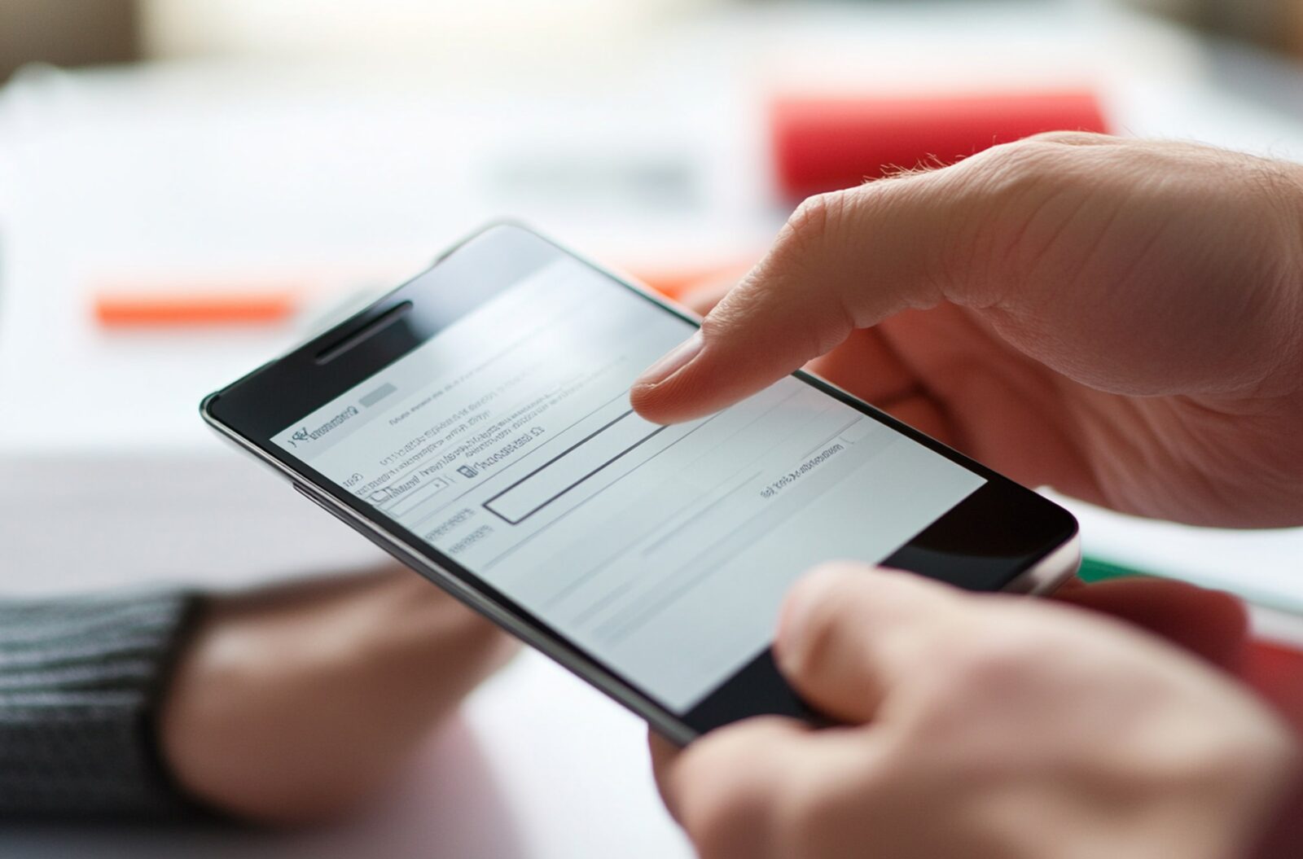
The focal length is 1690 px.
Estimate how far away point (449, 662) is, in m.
0.35
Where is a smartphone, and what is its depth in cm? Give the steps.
Pixel: (605, 484)
Opposite edges: (227, 386), (1048, 588)
Apparent size = sqrt((1048 - 227)^2 + (588 - 386)^2) = 845 px
True size: about 14.5 cm
Depth = focal length * true size / apparent size = 1690 * 14.5 / 845 = 29.0 cm
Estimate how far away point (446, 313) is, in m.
0.32
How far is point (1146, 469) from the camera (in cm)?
34.3
